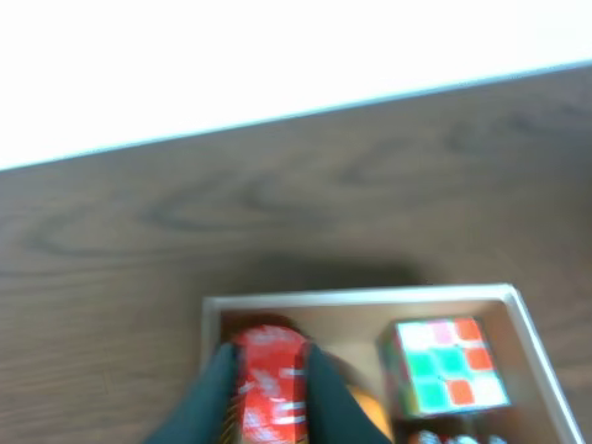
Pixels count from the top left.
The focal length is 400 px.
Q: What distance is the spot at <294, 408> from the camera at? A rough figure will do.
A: About 20cm
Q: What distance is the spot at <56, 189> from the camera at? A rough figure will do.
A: About 39cm
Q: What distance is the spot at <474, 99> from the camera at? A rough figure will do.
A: About 51cm
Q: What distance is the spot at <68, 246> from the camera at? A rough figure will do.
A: About 35cm
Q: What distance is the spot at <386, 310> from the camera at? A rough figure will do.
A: About 26cm
